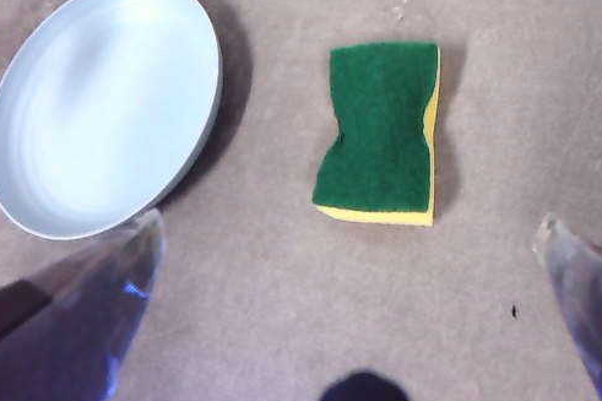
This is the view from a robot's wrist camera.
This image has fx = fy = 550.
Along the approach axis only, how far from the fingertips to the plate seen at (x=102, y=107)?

Approximately 27.5 centimetres

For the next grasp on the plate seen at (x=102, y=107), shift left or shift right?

Left

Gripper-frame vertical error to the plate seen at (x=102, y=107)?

6.6 centimetres down

